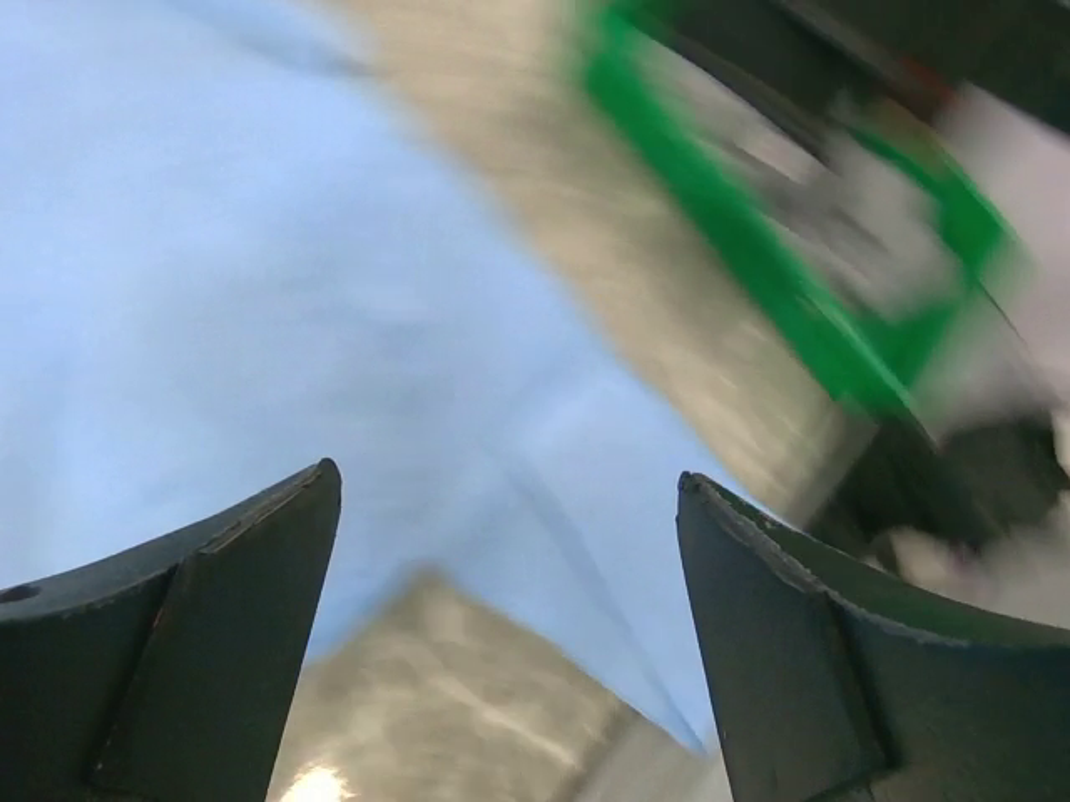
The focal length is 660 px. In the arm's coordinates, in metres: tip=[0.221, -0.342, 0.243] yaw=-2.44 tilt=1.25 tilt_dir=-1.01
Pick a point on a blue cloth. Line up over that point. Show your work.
Blue cloth: pixel (254, 283)
Spot straight below the gripper: (363, 570)
Offset right in the image ~ -0.076 m
Offset up in the image ~ 0.153 m
Image right, in the arm's axes = (cos(yaw), sin(yaw)) = (cos(-2.44), sin(-2.44)) = (-0.764, -0.645)
Image up, in the arm's axes = (-sin(yaw), cos(yaw)) = (0.645, -0.764)
Move = offset right * image right + offset up * image up = -0.076 * (-0.764, -0.645) + 0.153 * (0.645, -0.764) = (0.157, -0.068) m
Target = tip + move = (0.221, -0.342) + (0.157, -0.068) = (0.378, -0.410) m
Length of the move = sqrt(0.157**2 + (-0.068)**2) = 0.171 m
Lined up already (within 0.02 m)? 0.171 >= 0.02, so no
